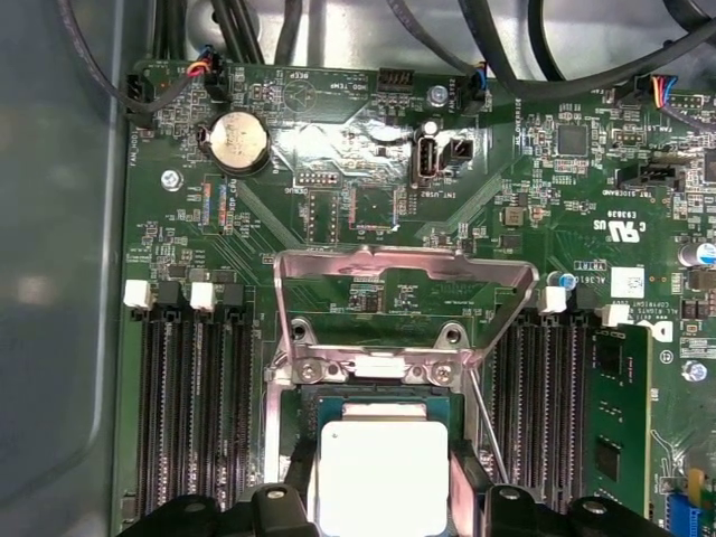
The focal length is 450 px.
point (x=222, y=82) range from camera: 6.0 in
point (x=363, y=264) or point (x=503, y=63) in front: point (x=503, y=63)
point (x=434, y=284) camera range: 6.4 in
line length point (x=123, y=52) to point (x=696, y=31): 7.9 in
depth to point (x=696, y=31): 6.0 in
